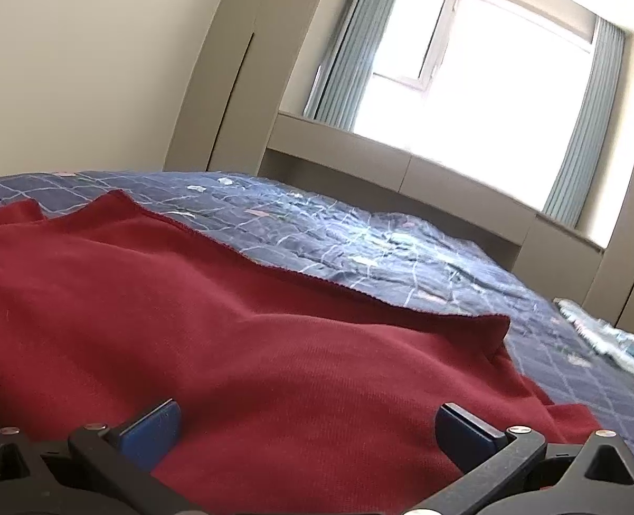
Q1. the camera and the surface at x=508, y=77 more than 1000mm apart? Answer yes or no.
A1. yes

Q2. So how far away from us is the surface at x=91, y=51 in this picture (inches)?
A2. 48.0in

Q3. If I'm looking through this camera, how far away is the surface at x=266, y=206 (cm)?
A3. 83.5cm

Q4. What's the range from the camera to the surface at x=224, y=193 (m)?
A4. 0.814m

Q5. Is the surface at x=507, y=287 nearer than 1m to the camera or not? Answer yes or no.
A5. yes

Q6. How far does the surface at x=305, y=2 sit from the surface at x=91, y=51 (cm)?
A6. 111.4cm

